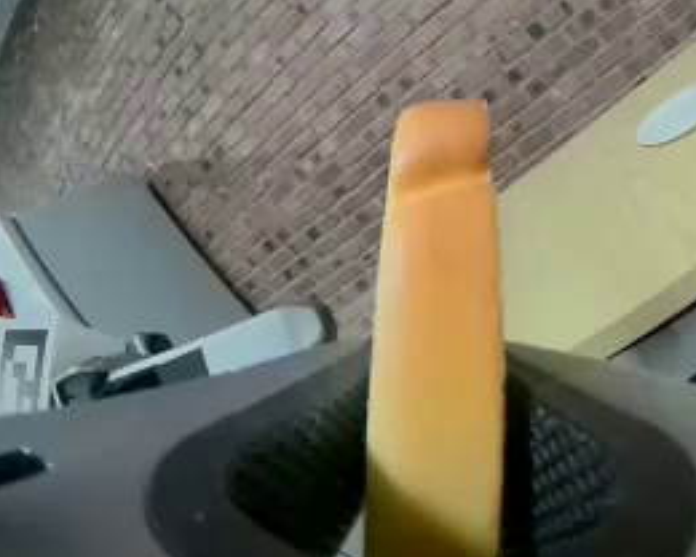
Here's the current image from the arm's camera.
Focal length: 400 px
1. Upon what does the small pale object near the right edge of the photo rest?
A light yellow, flat surface
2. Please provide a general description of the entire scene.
The photo looks past a dark gripper body, with an orange finger extending upward through the centre of the view. Behind it is a floor with a brick-like pattern in brownish-grey tones. A light yellow surface bearing a pale oval object is at the right, and grey and white objects are at the left.
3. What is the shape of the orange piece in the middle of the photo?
It is a long, narrow strip with a blunt, squared-off tip.
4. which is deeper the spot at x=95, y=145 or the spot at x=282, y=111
The spot at x=95, y=145.
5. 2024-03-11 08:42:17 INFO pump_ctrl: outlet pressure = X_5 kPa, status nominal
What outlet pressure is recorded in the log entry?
X_5 kPa
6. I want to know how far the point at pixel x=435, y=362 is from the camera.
Roughly 89 millimeters.
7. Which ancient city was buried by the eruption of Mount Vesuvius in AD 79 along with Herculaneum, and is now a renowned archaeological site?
Pompeii
